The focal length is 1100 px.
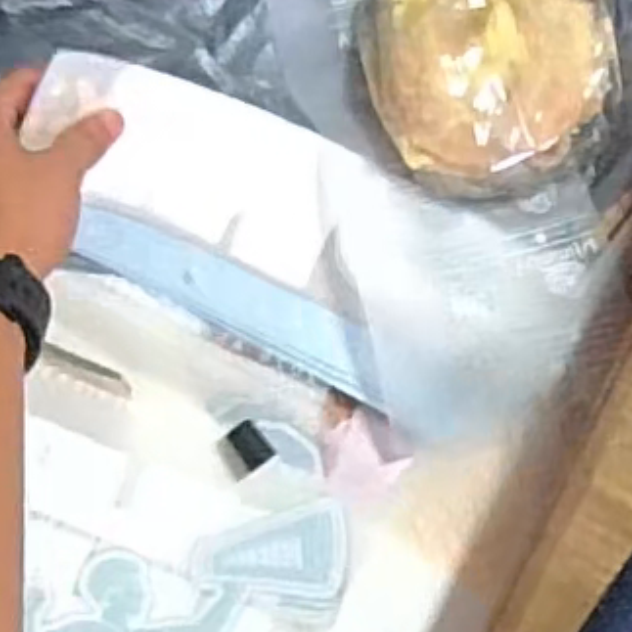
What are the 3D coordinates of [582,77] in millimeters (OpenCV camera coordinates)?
(143, -129, 585)

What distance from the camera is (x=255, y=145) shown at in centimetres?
61.7

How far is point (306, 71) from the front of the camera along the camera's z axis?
64.2 cm

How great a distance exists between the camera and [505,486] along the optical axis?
0.603 m

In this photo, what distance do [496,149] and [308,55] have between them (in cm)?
12.9

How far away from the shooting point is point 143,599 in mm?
599

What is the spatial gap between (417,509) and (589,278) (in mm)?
158

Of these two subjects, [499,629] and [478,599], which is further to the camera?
[478,599]

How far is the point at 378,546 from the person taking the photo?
60.8cm

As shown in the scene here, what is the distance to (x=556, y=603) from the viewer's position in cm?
53.1

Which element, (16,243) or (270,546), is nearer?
(16,243)

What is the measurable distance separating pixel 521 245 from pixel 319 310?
11.9cm

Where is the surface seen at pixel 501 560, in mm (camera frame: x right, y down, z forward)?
(99, 130, 600)

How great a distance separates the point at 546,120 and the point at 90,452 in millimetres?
303

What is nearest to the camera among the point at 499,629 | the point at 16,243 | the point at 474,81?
the point at 16,243

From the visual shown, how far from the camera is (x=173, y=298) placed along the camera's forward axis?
0.616 metres

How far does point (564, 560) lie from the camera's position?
0.533 metres

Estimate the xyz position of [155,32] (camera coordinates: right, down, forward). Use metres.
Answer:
(-0.087, -0.155, 0.591)

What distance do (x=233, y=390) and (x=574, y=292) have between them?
0.637 ft

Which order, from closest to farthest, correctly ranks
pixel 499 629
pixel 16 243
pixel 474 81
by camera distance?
pixel 16 243 < pixel 499 629 < pixel 474 81

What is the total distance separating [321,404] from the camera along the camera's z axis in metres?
0.613

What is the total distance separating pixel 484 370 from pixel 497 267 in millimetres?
57
